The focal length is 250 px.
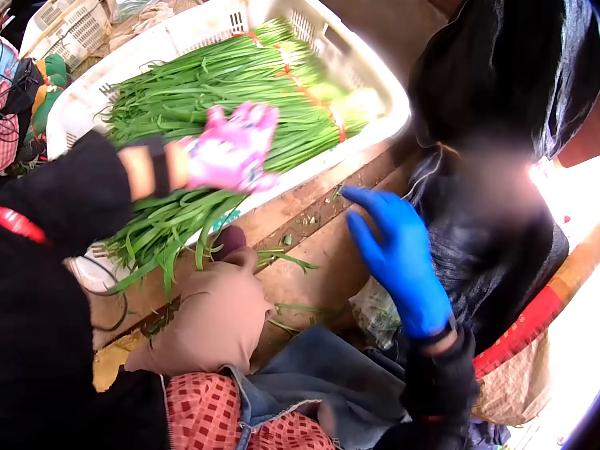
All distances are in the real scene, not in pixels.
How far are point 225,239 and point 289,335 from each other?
33.0 centimetres

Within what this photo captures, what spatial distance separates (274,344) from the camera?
2.165 ft

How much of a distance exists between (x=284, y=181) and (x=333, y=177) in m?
0.401

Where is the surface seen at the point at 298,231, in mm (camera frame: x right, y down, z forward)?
(-4, 18, 704)

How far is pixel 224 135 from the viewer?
0.232m

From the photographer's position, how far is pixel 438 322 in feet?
0.707

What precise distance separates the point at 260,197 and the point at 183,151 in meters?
0.141

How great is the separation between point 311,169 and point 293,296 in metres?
0.446

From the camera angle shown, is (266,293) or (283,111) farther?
(266,293)

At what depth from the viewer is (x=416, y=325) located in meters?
0.220

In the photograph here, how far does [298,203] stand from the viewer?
0.690 m

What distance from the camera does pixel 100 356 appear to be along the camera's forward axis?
1.907 ft

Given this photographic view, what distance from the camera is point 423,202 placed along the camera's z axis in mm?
561

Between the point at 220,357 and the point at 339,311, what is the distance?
1.601ft

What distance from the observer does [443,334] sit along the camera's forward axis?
0.699ft

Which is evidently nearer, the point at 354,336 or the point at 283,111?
the point at 283,111

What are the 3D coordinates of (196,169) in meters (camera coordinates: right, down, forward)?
(-0.093, -0.050, 0.203)

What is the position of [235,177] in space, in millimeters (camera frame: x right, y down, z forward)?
(-65, -47, 236)

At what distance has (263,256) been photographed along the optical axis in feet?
2.262

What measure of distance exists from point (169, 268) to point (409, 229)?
0.951 feet
